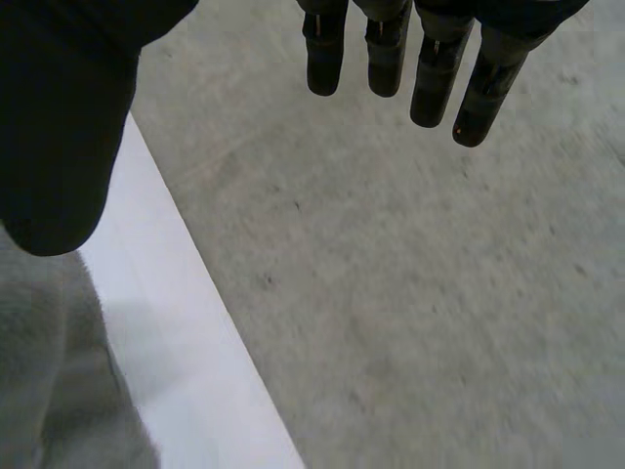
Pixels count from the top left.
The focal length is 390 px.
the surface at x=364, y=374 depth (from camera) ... 53 centimeters
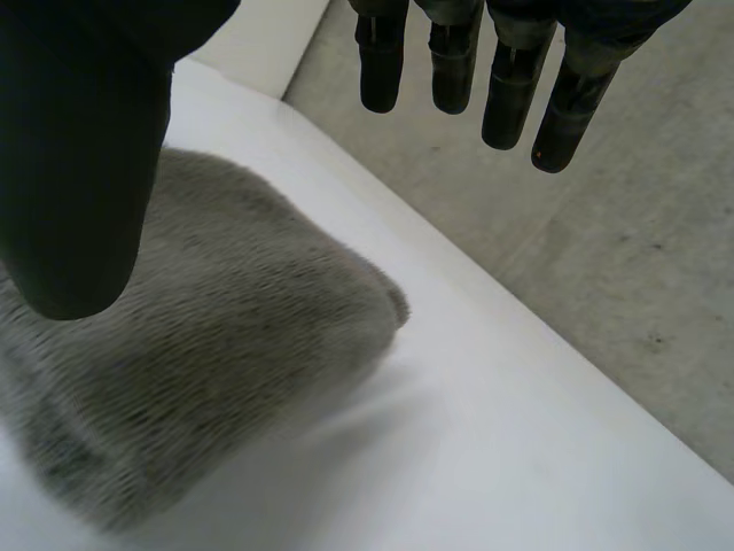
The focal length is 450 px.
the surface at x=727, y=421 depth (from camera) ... 53 centimeters
